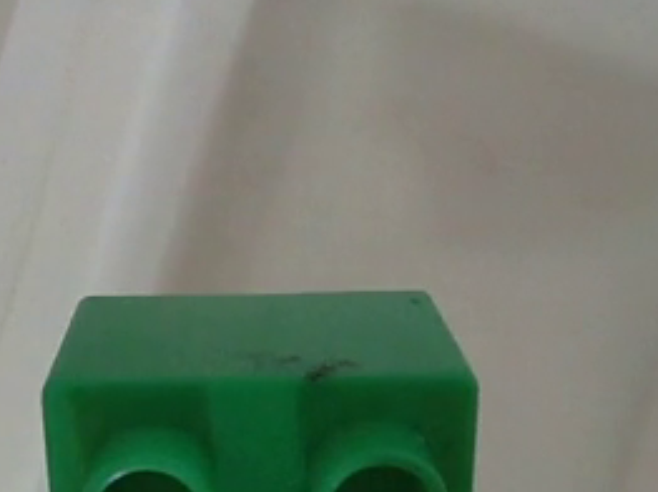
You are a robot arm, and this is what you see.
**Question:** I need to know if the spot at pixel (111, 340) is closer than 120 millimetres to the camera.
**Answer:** Yes

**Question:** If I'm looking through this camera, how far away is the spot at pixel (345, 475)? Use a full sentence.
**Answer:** Measured from the camera, the spot at pixel (345, 475) is 70 millimetres away.

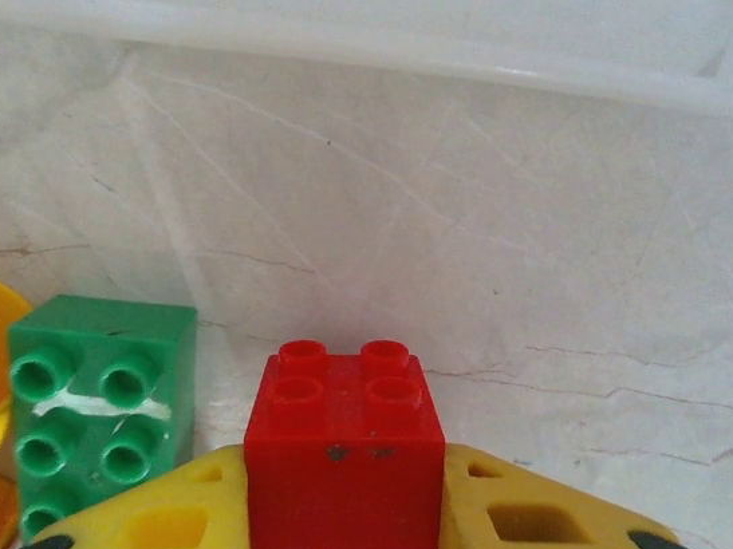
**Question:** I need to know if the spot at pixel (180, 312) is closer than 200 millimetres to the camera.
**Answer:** Yes

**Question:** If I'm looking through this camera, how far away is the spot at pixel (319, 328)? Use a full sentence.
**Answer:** Measured from the camera, the spot at pixel (319, 328) is 118 millimetres away.

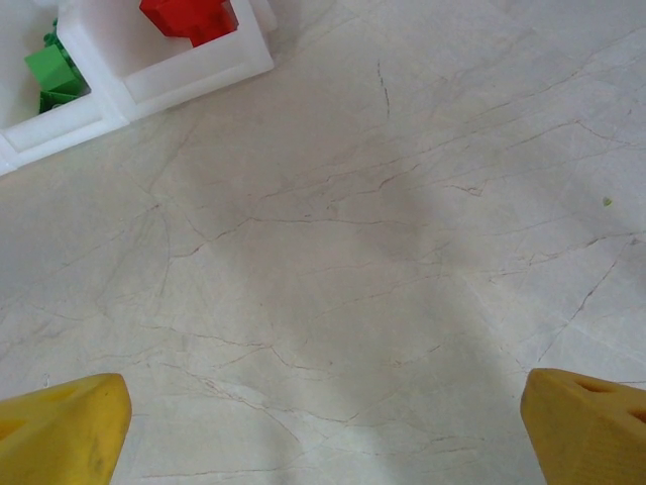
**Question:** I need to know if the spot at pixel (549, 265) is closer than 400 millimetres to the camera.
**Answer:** Yes

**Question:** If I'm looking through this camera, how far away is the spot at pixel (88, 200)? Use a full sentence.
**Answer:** Measured from the camera, the spot at pixel (88, 200) is 329 millimetres away.

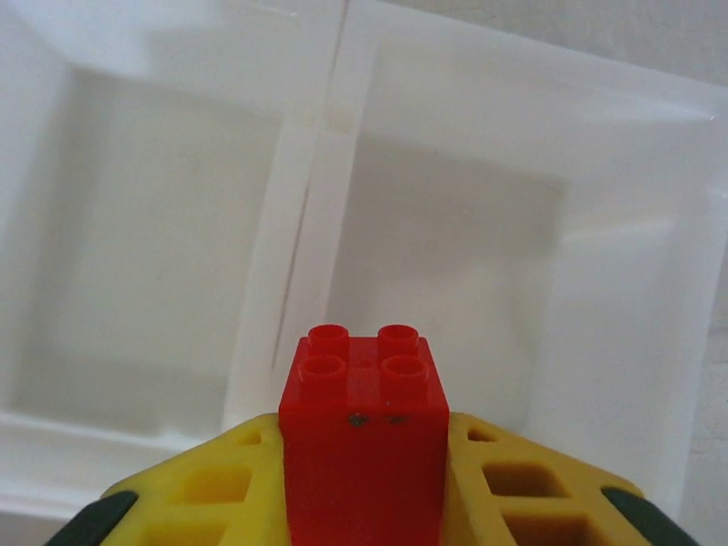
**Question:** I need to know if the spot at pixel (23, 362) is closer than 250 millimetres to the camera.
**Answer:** Yes

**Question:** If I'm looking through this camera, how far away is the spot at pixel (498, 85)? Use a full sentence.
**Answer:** Measured from the camera, the spot at pixel (498, 85) is 139 millimetres away.

